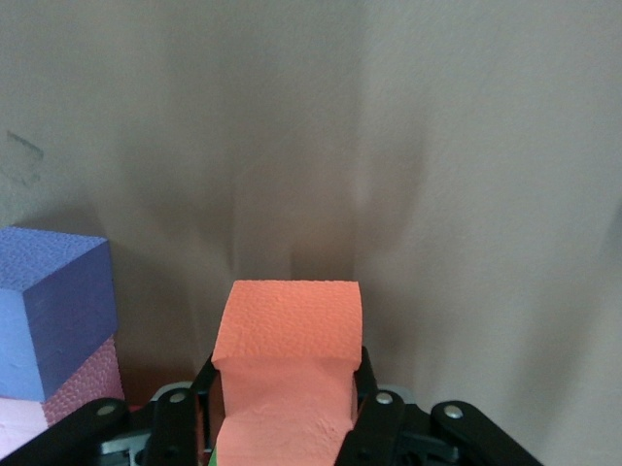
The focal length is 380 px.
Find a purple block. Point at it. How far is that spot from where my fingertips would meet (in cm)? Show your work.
Where the fingertips would meet: at (290, 379), depth ≈ 16.4 cm
Purple block: at (56, 295), depth ≈ 17.2 cm
Forward = object depth - fingertip depth = 17.2 - 16.4 = 0.8 cm
Right of the fingertips ≈ -10.8 cm
Down from the fingertips ≈ -3.5 cm
Straight-line distance = √(forward² + right² + down²) = √(0.8² + (-10.8)² + (-3.5)²) = 11.4 cm
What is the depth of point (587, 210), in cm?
17.5
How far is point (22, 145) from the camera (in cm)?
19.1
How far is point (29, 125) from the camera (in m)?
0.187
